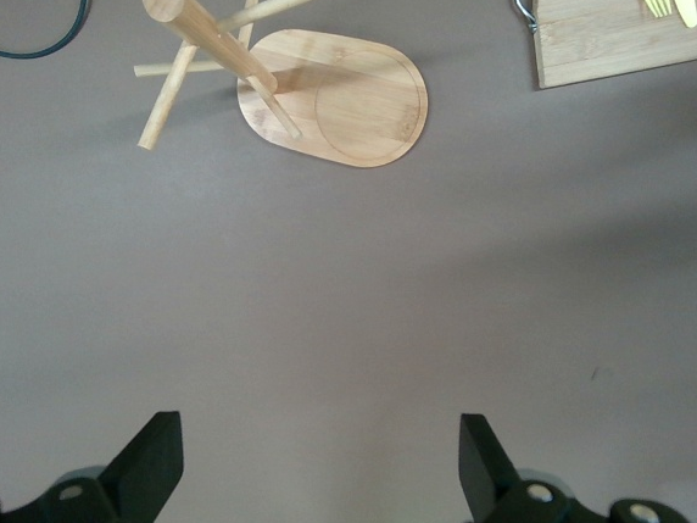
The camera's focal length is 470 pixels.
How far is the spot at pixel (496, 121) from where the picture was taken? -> Maybe 54.5 centimeters.
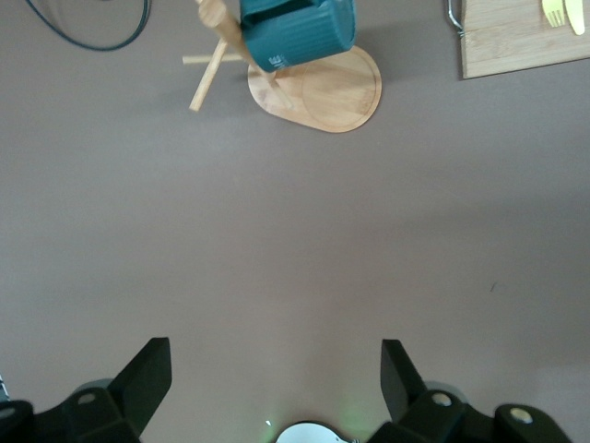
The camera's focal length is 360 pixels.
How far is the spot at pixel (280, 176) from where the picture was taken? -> Maybe 62.6 centimeters.
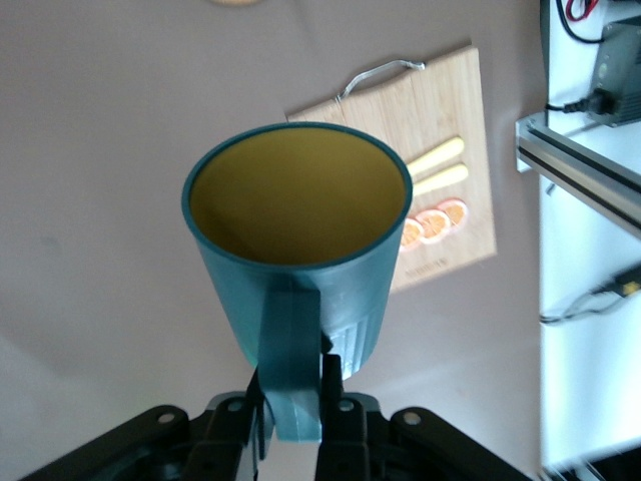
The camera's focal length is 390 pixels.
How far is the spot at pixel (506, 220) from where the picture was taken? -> Maybe 62.4 centimeters.
